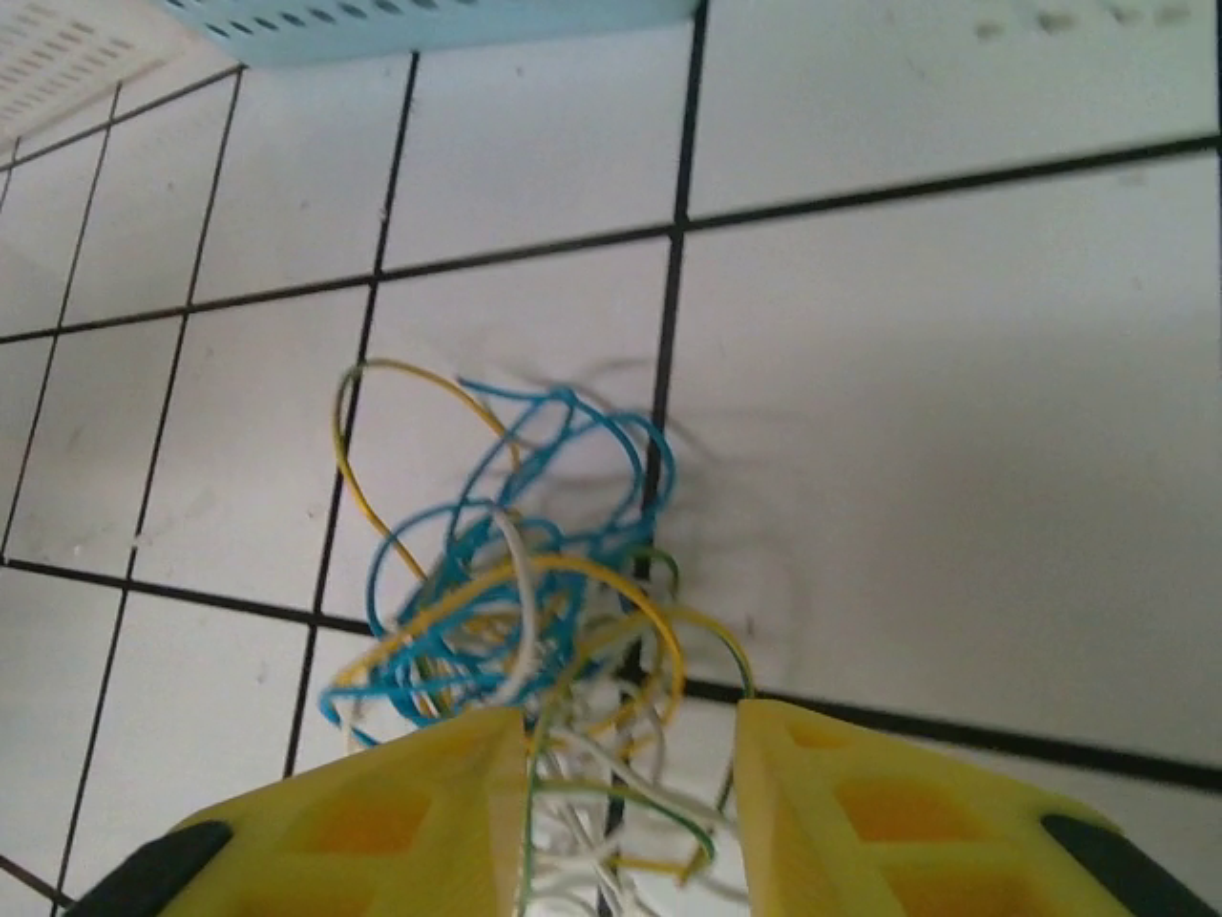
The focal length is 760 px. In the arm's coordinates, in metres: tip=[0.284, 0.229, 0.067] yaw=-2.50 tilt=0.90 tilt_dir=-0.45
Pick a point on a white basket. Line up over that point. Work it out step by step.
White basket: pixel (65, 48)
Spot straight below the gripper: (778, 727)
Gap right in the picture ≈ -0.259 m
Gap up in the picture ≈ 0.260 m
Picture right, in the arm's axes = (cos(yaw), sin(yaw)) = (cos(-2.50), sin(-2.50)) = (-0.801, -0.598)
Picture up, in the arm's axes = (-sin(yaw), cos(yaw)) = (0.598, -0.801)
Move = gap right * picture right + gap up * picture up = -0.259 * (-0.801, -0.598) + 0.260 * (0.598, -0.801) = (0.363, -0.053) m
New position = tip + move = (0.284, 0.229) + (0.363, -0.053) = (0.647, 0.176) m
Length of the move = sqrt(0.363^2 + (-0.053)^2) = 0.367 m
Lined up before moving (within 0.02 m)? 0.367 >= 0.02, so no
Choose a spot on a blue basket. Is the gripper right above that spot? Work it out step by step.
Blue basket: pixel (264, 33)
Spot straight below the gripper: (778, 727)
Gap right in the picture ≈ -0.146 m
Gap up in the picture ≈ 0.216 m
Picture right, in the arm's axes = (cos(yaw), sin(yaw)) = (cos(-2.50), sin(-2.50)) = (-0.801, -0.598)
Picture up, in the arm's axes = (-sin(yaw), cos(yaw)) = (0.598, -0.801)
Move = gap right * picture right + gap up * picture up = -0.146 * (-0.801, -0.598) + 0.216 * (0.598, -0.801) = (0.246, -0.086) m
New position = tip + move = (0.284, 0.229) + (0.246, -0.086) = (0.530, 0.143) m
Length of the move = sqrt(0.246^2 + (-0.086)^2) = 0.261 m
Lined up (within 0.02 m)? 0.261 >= 0.02, so no
